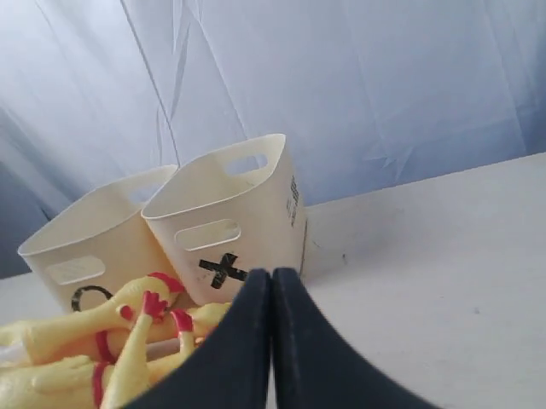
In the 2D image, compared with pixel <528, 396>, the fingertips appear higher.
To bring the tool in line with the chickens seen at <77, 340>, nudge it left.
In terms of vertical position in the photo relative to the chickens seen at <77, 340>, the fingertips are further up.
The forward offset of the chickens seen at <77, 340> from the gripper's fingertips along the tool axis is 26 centimeters.
